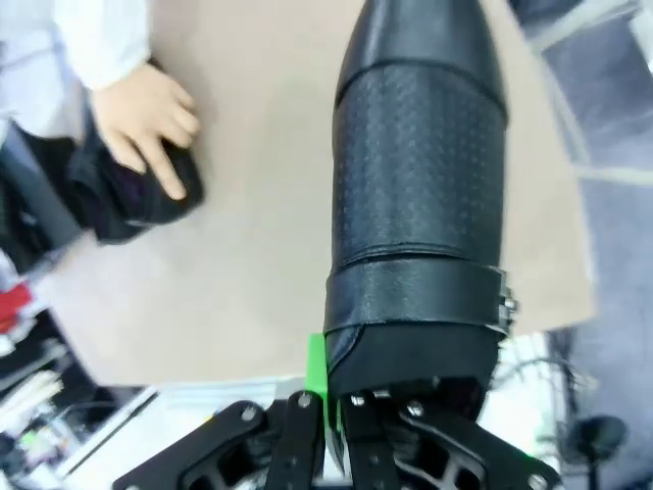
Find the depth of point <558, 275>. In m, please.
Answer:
about 0.329 metres
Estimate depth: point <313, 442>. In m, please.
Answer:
about 0.087 metres
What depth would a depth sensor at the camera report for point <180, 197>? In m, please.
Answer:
about 0.412 metres
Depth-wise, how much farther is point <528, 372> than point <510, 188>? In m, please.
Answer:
about 0.204 metres
